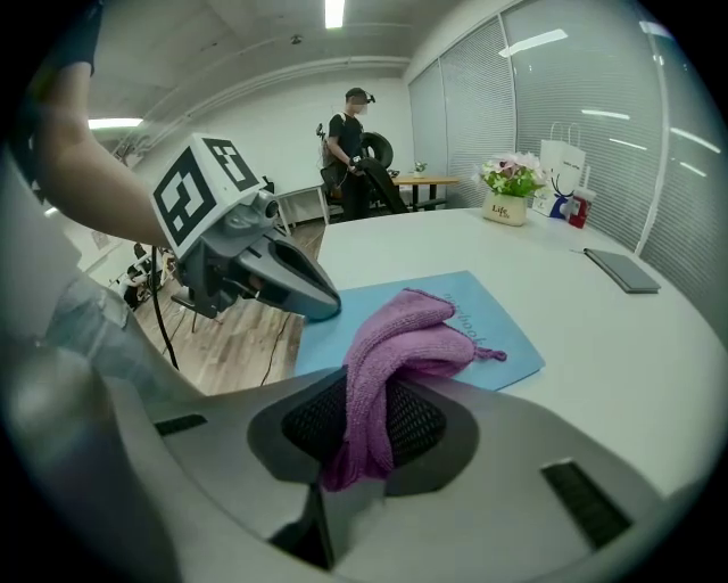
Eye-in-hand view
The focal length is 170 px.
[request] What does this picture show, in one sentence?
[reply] It shows a gripper's view of a purple cloth being handled above a white table in an office-like room, with another gripper beside it.
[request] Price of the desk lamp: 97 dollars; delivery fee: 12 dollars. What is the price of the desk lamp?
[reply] 97 dollars
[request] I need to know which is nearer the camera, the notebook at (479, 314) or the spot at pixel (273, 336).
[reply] The notebook at (479, 314).
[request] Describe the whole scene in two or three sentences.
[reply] A gripper at the bottom of the view holds a purple cloth over a blue, flat, book-like item on a white table, while a second gripper with black-and-white markers is held nearby. A flower pot, a white paper bag, a red container and a dark notebook are also on the table. In the background, a person in dark clothes and a cap stands in an office-like room.
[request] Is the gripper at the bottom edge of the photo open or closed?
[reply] It is closed on the purple cloth.
